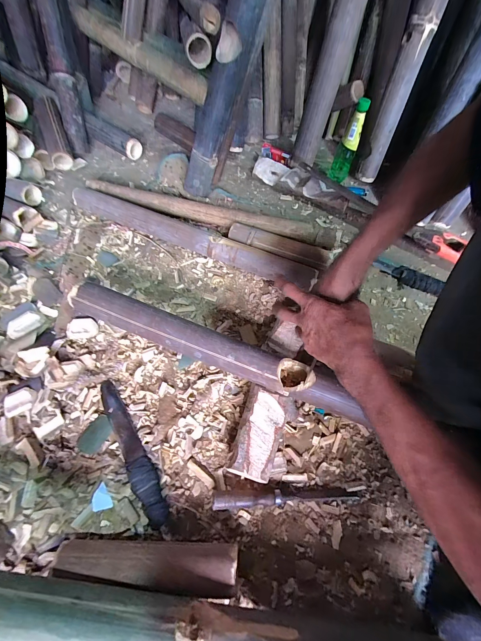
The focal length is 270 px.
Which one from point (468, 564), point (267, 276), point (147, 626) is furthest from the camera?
point (267, 276)

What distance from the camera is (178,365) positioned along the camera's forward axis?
55.1 centimetres

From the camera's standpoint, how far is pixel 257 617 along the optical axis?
0.344m

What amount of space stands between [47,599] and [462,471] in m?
0.452

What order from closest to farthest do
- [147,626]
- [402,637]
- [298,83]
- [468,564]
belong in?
[468,564] → [147,626] → [402,637] → [298,83]

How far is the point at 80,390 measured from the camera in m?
0.512

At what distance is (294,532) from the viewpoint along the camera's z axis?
43.3cm

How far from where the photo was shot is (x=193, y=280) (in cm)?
64.8

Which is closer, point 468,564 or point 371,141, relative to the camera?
point 468,564

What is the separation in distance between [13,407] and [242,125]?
35.97 inches

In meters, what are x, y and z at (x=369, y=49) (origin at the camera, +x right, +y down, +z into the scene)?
(0.404, -0.849, 0.815)

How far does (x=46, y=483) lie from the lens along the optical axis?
453mm

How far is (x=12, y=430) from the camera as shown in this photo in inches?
18.57

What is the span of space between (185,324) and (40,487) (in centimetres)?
34.7

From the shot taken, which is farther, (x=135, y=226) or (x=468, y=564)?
(x=135, y=226)

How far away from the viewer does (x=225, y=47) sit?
59.1cm

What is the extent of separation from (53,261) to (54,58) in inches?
21.32

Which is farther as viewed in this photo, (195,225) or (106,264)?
(195,225)

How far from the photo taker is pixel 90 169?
0.822m

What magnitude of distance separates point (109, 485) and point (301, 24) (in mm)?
1325

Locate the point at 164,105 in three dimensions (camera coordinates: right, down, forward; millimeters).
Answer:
(-283, -802, 990)

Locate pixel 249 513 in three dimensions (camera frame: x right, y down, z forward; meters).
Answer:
(0.016, 0.310, 0.444)

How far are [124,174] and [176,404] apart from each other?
704 mm
